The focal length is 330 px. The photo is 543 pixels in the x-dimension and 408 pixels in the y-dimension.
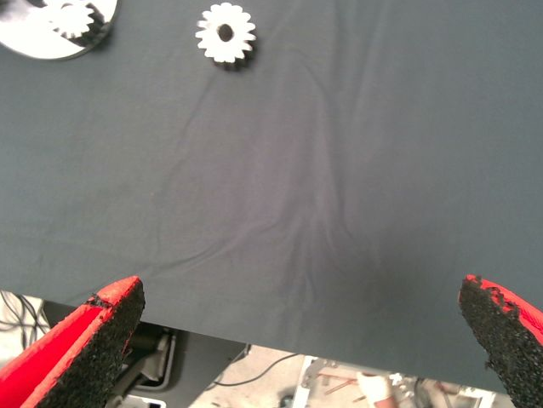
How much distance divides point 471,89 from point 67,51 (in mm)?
409

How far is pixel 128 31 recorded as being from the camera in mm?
321

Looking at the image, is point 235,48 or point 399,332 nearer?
point 235,48

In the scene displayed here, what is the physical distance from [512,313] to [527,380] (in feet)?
0.046

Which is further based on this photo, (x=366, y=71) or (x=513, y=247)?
(x=513, y=247)

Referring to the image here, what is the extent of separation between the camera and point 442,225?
1.160ft

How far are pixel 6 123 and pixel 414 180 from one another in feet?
1.412

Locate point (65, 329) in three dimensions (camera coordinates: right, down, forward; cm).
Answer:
(-4.5, 2.7, 7.1)

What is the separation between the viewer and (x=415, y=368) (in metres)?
0.380

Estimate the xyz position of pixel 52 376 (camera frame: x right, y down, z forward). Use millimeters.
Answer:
(-41, 32, 62)

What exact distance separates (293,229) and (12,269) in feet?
1.014

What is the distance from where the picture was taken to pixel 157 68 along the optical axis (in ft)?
1.072

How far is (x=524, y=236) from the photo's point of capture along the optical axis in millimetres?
354

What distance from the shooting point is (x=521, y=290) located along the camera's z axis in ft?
1.192

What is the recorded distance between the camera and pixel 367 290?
0.366 meters

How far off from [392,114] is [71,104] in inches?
13.01

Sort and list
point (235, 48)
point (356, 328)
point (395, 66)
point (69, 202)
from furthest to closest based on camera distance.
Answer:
point (356, 328) > point (69, 202) > point (395, 66) > point (235, 48)

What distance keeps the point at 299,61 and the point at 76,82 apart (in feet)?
0.745

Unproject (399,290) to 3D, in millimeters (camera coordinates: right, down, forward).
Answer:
(145, 97, 366)

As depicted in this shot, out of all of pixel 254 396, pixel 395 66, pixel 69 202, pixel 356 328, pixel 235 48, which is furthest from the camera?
pixel 254 396

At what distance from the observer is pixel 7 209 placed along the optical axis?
1.144 feet

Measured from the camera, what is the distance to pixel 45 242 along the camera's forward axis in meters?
0.354

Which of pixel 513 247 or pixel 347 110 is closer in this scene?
pixel 347 110
